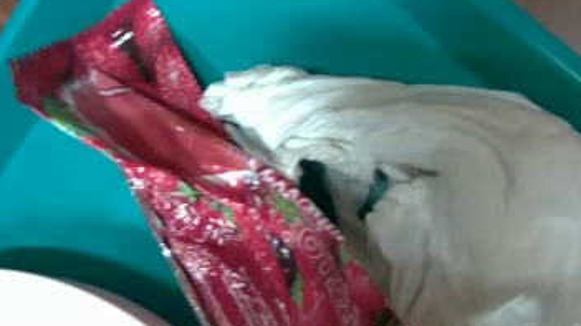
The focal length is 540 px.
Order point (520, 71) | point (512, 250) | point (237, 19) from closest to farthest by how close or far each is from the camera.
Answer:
point (512, 250), point (520, 71), point (237, 19)

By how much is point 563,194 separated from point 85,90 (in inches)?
4.78

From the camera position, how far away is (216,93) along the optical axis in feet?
0.44

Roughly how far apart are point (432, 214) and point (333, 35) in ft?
0.20

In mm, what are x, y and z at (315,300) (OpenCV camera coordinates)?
(5, 30, 114)

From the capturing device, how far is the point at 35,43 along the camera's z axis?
158mm

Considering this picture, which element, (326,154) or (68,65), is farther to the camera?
(68,65)

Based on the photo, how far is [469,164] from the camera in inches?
4.13

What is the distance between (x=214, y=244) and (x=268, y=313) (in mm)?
22

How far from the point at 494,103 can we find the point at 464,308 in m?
0.04

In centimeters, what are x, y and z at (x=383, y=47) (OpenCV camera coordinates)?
(2.4, -3.0, 14.2)

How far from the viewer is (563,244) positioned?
0.10m

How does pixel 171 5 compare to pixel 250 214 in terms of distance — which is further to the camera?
pixel 171 5

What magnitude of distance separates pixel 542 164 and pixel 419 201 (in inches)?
0.98

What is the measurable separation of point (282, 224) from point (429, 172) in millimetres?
35

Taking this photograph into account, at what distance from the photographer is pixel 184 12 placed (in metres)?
0.16

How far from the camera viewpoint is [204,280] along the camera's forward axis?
0.14 metres

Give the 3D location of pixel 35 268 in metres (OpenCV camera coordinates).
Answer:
(-0.082, 0.035, 0.175)

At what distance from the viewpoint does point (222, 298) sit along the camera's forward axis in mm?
135

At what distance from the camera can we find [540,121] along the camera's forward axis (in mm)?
105

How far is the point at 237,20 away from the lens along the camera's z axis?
15.2 cm

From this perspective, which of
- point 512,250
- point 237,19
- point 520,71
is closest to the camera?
point 512,250
